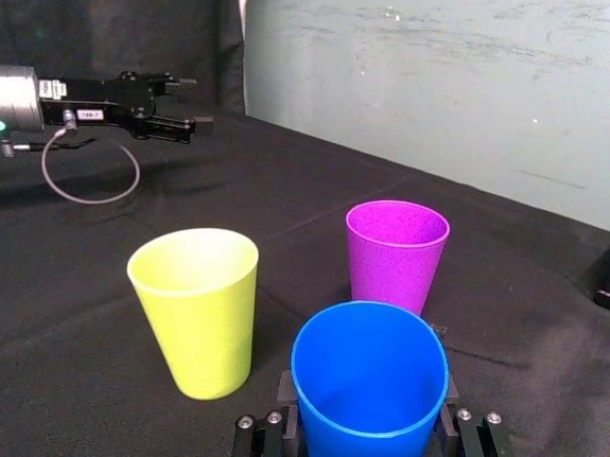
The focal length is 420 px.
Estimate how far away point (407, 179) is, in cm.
55.5
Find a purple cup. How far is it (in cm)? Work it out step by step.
Pixel: (381, 262)
Edge pixels: (348, 243), (437, 264)
Size in pixels = √((437 - 348)² + (264 - 243)²) = 91 px
Physical size ≈ 5.5 cm
Distance = focal length × physical size / size in pixels = 420 × 5.5 / 91 = 25.4 cm
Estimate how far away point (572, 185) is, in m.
0.696
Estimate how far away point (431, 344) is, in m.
0.167
